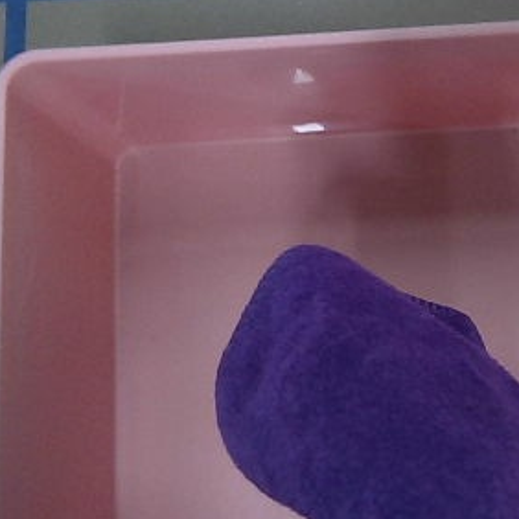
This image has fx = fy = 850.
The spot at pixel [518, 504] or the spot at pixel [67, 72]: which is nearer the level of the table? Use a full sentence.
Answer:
Of the spot at pixel [518, 504] and the spot at pixel [67, 72], the spot at pixel [67, 72] is lower.
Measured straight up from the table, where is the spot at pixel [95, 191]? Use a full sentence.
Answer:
Measured up from the table, the spot at pixel [95, 191] is at 2.8 centimeters.
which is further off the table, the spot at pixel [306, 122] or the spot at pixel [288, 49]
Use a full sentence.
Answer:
The one that's higher is the spot at pixel [288, 49].
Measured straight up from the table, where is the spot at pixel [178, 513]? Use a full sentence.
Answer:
Measured up from the table, the spot at pixel [178, 513] is at 0.0 centimeters.
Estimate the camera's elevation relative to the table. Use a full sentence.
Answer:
The camera is 38.0 centimeters above the table.
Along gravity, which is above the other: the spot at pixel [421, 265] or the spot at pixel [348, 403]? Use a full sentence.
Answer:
The one that's higher is the spot at pixel [348, 403].
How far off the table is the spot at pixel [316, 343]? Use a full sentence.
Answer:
The spot at pixel [316, 343] is 16.4 centimeters above the table.
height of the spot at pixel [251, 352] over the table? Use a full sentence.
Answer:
Measured up from the table, the spot at pixel [251, 352] is at 15.0 centimeters.
